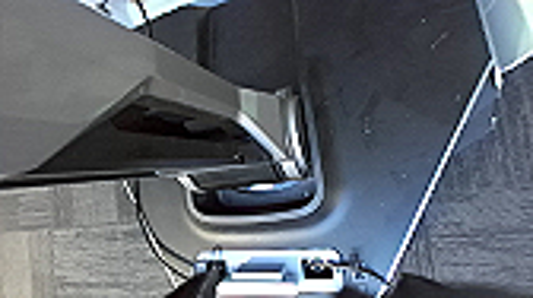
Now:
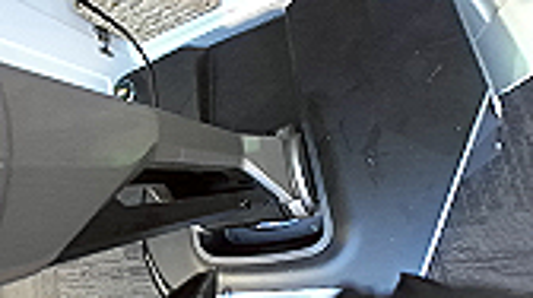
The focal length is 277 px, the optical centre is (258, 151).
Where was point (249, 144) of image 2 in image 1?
[245, 97]
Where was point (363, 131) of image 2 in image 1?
[361, 98]
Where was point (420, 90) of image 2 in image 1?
[422, 58]
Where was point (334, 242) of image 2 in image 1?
[325, 204]
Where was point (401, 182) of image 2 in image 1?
[395, 149]
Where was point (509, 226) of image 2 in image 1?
[495, 204]
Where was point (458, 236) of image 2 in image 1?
[444, 211]
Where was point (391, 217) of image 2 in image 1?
[382, 183]
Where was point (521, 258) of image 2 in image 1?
[505, 235]
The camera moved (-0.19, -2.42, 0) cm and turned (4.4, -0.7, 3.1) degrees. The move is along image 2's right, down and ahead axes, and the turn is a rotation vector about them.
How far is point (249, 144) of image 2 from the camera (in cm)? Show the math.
Same point in image 1: (245, 97)
Lens distortion: small
With the camera's turn undone = (245, 97) rotated by (-4.4, 0.7, -3.1) degrees = (246, 119)
Parallax in y = 119 - 144 = -25 px
Pixels from centre = 119 - 151 = -32 px
Depth = (focal length × move down - pixels from centre × move ahead) / parallax = (277 × (-2.42) - (-32) × 0) / (-25) = (-670.34 - 0) / (-25) = -670.34 / (-25) = 26.8 cm
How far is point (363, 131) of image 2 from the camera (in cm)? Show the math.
Same point in image 1: (361, 98)
Lens distortion: small
With the camera's turn undone = (361, 98) rotated by (-4.4, 0.7, -3.1) degrees = (361, 114)
Parallax in y = 114 - 131 = -17 px
Pixels from centre = 114 - 151 = -37 px
Depth = (focal length × move down - pixels from centre × move ahead) / parallax = (277 × (-2.42) - (-37) × 0) / (-17) = (-670.34 - 0) / (-17) = -670.34 / (-17) = 39.4 cm
